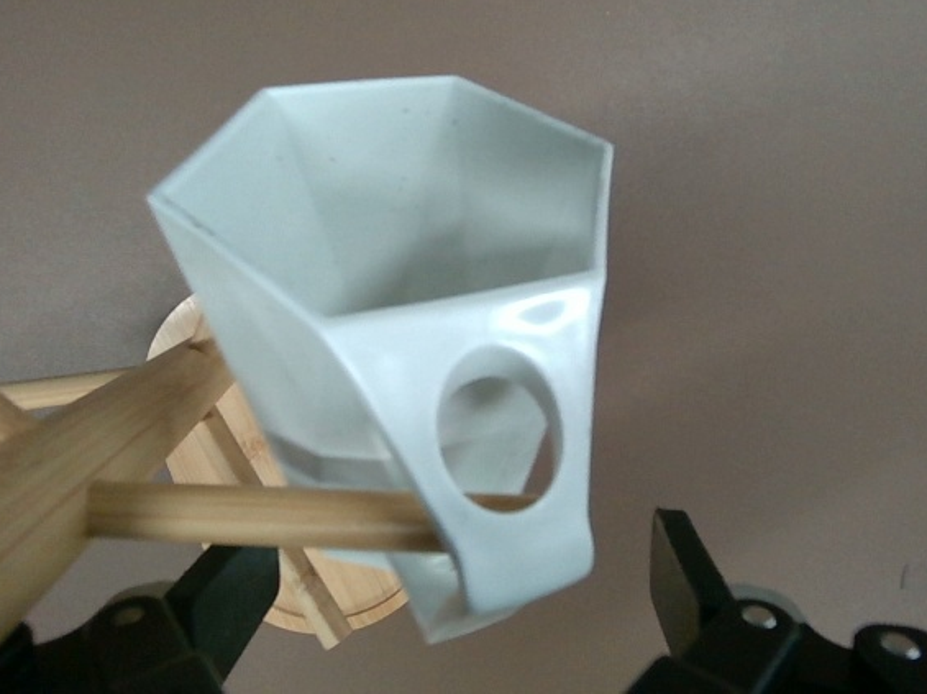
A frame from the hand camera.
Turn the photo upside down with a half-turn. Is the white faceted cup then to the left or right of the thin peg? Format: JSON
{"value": "left"}
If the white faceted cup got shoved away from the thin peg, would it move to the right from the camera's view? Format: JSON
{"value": "yes"}
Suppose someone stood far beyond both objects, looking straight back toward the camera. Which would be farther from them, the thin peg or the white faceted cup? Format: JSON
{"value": "the thin peg"}
